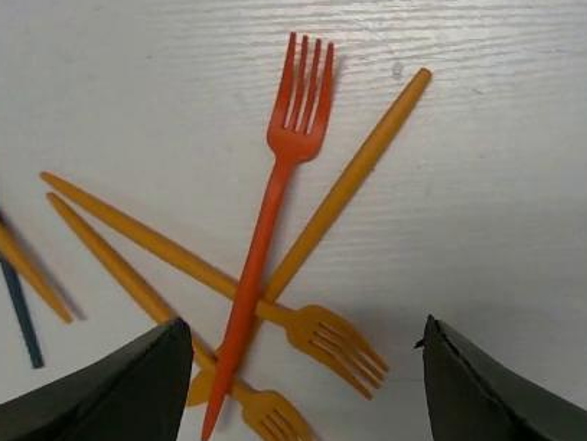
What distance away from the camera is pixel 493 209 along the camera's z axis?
0.723 feet

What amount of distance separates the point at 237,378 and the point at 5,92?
16.5 centimetres

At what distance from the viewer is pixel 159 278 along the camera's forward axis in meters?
0.26

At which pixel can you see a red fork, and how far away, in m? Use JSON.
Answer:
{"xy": [273, 219], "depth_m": 0.233}

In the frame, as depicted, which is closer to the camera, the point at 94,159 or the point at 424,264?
the point at 424,264

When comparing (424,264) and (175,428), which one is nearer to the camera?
(175,428)

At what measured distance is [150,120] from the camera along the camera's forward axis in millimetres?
250

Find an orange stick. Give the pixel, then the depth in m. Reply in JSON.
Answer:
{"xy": [351, 177], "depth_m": 0.228}

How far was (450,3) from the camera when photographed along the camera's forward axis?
0.702 ft

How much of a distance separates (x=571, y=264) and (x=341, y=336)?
0.10m

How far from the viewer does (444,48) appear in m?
0.22

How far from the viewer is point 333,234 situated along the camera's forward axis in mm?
238

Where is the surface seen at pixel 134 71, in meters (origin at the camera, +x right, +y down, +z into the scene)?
(-0.067, -0.062, 0.249)

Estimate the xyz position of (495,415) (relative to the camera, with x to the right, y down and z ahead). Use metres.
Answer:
(0.031, 0.030, 0.082)

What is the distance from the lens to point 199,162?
24.8 cm

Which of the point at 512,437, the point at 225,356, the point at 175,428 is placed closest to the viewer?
the point at 512,437

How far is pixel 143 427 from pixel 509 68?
0.589 ft

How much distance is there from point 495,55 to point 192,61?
0.12 m

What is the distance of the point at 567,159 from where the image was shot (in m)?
0.21
